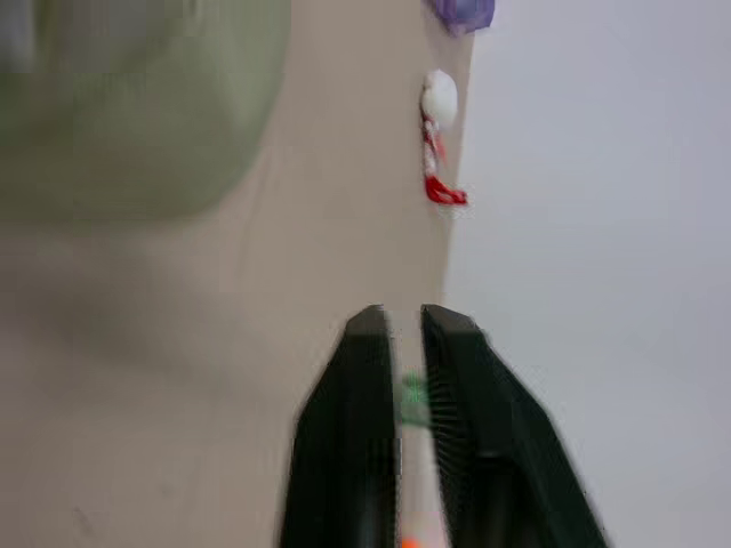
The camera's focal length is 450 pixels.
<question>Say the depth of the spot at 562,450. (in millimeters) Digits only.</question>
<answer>63</answer>
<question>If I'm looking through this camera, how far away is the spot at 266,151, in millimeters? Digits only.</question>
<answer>301</answer>
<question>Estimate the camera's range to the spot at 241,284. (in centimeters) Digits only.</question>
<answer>29</answer>
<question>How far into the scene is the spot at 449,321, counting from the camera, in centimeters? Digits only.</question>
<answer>8</answer>
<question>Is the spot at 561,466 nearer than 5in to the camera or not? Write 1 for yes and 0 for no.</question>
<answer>1</answer>
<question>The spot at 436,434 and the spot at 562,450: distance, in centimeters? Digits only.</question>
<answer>2</answer>
